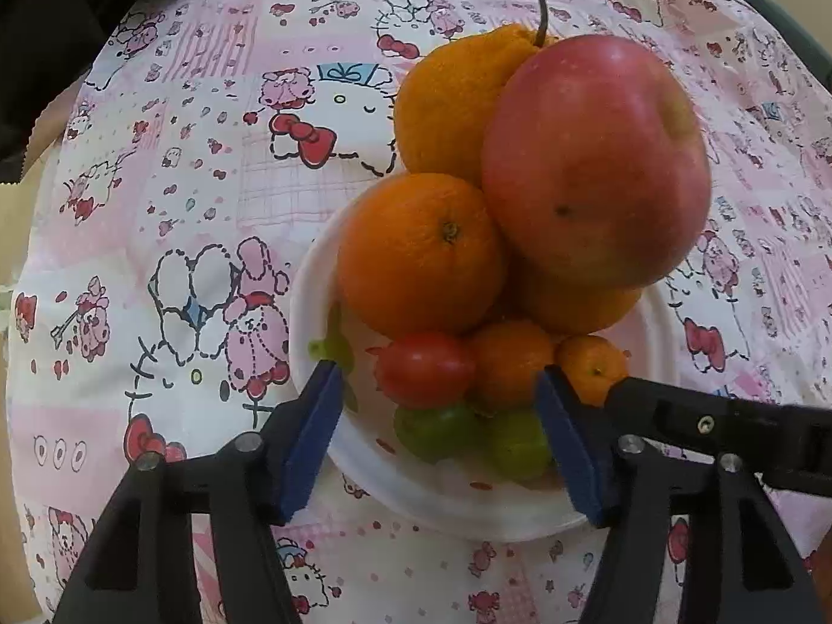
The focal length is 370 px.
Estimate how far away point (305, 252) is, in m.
0.185
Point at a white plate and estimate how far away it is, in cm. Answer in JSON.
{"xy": [437, 497], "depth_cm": 12.7}
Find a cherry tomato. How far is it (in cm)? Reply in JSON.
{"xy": [425, 368], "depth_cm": 12.2}
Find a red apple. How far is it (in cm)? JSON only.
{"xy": [596, 160], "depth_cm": 7.7}
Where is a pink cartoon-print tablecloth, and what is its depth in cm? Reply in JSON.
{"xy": [196, 250], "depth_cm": 17.1}
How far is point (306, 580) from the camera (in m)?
0.111
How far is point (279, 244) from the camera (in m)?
0.184
